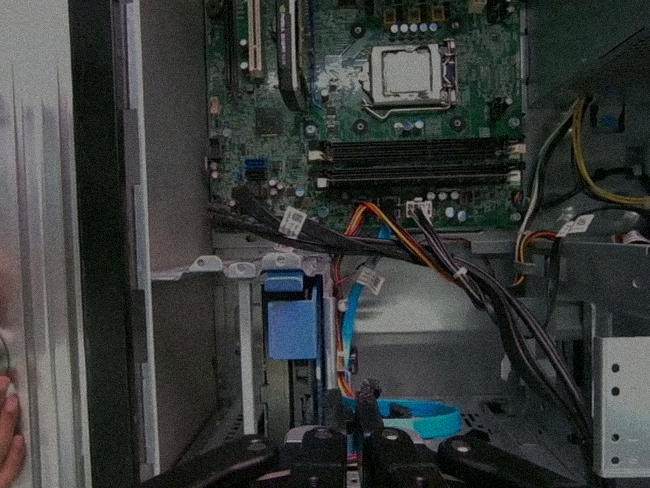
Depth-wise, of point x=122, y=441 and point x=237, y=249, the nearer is point x=122, y=441.
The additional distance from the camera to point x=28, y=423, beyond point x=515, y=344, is fourteen centimetres.
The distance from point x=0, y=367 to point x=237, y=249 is twenty-four centimetres.
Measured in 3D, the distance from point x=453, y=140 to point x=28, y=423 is forty-four centimetres.
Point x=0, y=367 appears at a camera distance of thirty-five centimetres.
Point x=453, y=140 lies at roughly thirty centimetres from the camera.
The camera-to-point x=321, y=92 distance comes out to thirty-one centimetres.
